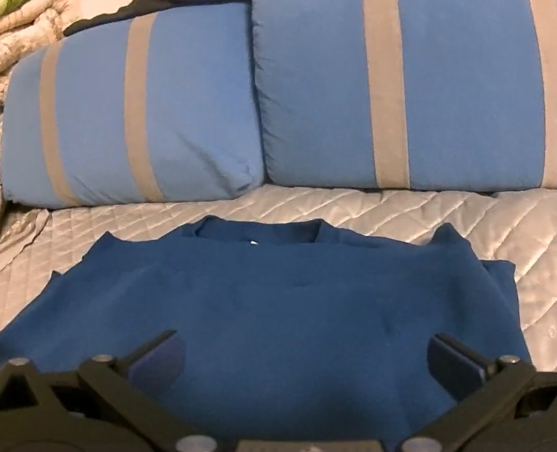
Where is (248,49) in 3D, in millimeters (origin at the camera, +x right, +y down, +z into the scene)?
(-48, -258, 522)

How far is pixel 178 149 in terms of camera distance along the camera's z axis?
1.827ft

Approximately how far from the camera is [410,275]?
33.8 cm

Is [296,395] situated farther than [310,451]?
Yes

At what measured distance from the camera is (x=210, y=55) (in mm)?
521

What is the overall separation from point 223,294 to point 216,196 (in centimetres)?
23.2

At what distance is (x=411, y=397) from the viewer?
230 mm

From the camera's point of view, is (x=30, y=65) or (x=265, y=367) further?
(x=30, y=65)

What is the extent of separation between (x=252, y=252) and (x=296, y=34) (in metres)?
0.289

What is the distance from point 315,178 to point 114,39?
16.21 inches

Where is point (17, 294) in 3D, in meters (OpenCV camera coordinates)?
(-0.416, 0.101, 0.501)

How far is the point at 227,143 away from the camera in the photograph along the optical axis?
542mm

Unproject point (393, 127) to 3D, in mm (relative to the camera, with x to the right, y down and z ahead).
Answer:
(141, -124, 451)

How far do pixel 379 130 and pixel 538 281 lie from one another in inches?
10.31

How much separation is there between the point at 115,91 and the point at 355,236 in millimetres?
442

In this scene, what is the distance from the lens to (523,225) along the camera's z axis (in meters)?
0.354

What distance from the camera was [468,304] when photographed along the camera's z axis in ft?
0.944

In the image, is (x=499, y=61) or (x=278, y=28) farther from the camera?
(x=278, y=28)

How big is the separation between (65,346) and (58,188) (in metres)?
0.423

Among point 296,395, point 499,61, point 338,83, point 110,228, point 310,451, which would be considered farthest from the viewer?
point 110,228

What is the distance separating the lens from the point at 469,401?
0.215 feet

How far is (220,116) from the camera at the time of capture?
1.748 feet

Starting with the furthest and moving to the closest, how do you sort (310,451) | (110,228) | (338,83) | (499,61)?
1. (110,228)
2. (338,83)
3. (499,61)
4. (310,451)
